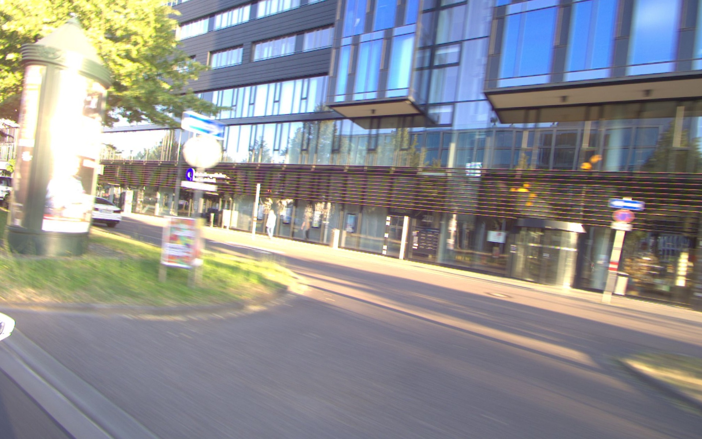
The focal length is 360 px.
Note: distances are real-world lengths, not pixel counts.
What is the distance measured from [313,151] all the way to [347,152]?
277 cm

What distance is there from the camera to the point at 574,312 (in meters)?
10.2

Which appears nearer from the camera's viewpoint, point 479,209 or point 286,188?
point 479,209

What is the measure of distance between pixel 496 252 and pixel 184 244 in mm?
29623

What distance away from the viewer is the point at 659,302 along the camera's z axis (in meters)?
14.4

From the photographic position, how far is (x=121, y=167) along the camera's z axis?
120ft

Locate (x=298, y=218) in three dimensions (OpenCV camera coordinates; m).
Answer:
(-3.74, -0.69, 25.03)

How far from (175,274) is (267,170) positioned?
63.0ft

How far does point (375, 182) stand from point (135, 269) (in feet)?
53.2

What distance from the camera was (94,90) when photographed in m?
8.46

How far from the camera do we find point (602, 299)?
13650 millimetres

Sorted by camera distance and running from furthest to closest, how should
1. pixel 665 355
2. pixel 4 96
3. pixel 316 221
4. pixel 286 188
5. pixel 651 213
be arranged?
pixel 286 188 → pixel 316 221 → pixel 651 213 → pixel 4 96 → pixel 665 355

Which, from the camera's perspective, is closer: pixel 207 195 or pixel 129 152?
pixel 207 195

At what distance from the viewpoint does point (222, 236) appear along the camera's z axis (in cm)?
2148

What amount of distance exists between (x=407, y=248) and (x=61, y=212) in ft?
51.0

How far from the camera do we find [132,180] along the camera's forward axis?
35190mm

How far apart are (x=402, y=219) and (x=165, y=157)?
24.1 meters

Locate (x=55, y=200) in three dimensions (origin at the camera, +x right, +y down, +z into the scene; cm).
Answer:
(-659, -61, 799)

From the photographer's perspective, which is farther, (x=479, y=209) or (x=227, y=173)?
(x=227, y=173)

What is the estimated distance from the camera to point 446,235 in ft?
65.1

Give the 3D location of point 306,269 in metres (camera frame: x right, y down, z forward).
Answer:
(-1.58, 1.33, 12.46)

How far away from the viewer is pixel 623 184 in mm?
15173

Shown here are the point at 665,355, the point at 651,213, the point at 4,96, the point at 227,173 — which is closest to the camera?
the point at 665,355
